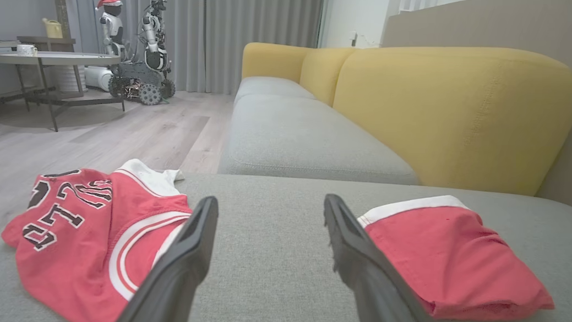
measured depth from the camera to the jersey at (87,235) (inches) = 10
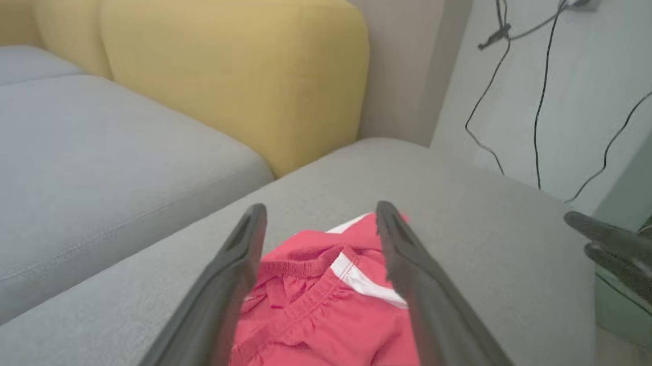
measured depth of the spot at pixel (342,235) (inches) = 13
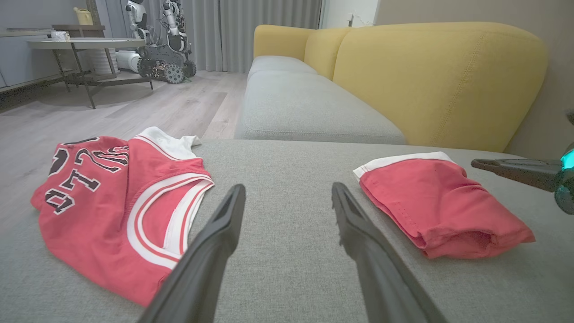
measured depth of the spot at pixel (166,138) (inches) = 16
